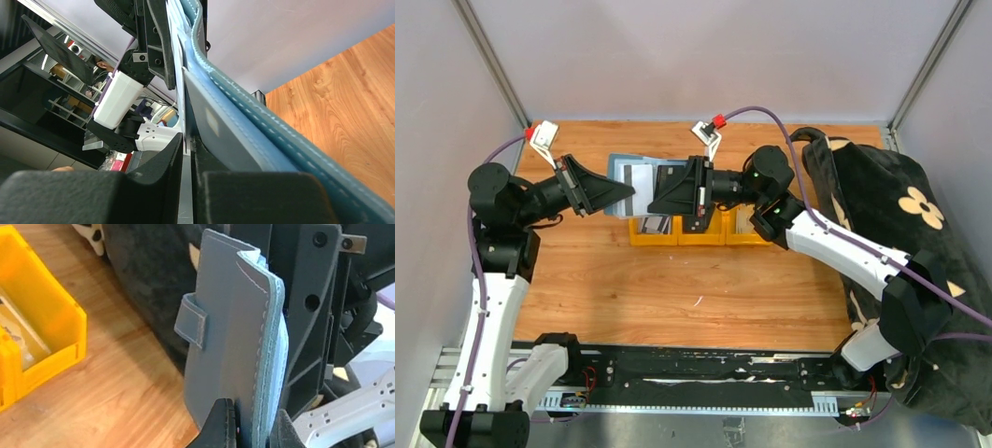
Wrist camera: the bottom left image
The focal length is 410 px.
Of point (120, 388) and point (378, 400), which sits deeper in the scene?

Point (120, 388)

I'd like the distance from the camera to point (91, 408).

58 cm

Which object lies further away from the lens, point (129, 333) or point (39, 350)?

Point (129, 333)

point (319, 444) further than 100 cm from cam
Reply YES or NO.

NO

Is point (126, 307) less than 50 cm from the camera? Reply YES or NO.

NO

